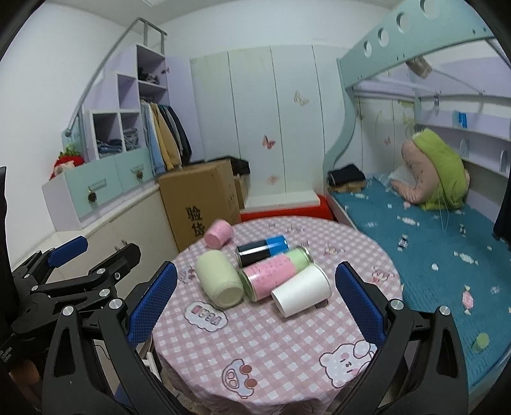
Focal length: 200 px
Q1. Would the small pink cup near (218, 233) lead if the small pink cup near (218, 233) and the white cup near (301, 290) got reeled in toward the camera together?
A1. no

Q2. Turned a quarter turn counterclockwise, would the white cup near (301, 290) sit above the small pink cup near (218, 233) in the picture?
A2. yes

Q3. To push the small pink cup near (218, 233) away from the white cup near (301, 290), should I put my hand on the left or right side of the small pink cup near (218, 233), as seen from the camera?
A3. right

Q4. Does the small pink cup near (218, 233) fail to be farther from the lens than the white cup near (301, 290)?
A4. no

